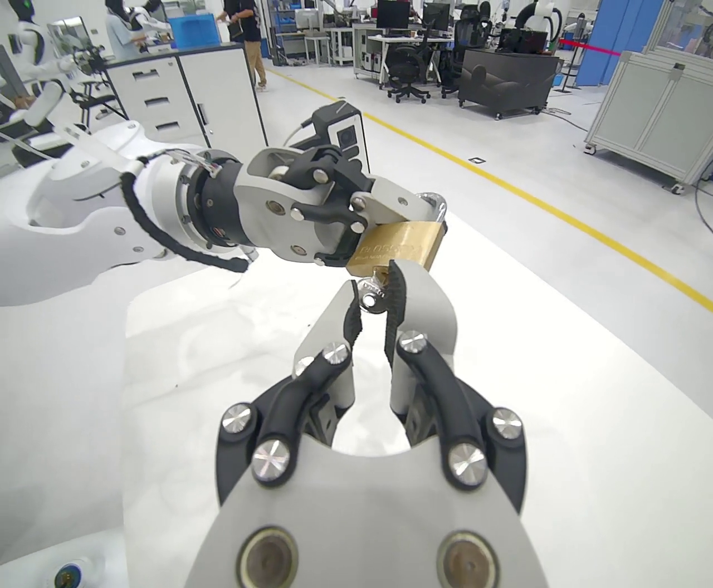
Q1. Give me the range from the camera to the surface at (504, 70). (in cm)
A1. about 312.9 cm

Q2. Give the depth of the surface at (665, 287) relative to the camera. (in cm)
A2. about 136.3 cm

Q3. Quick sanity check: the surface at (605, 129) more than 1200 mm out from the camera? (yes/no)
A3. yes

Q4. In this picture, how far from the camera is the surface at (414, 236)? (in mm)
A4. about 159 mm

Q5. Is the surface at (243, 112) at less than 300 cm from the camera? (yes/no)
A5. yes

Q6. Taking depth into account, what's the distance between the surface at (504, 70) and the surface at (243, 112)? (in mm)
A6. about 3106 mm

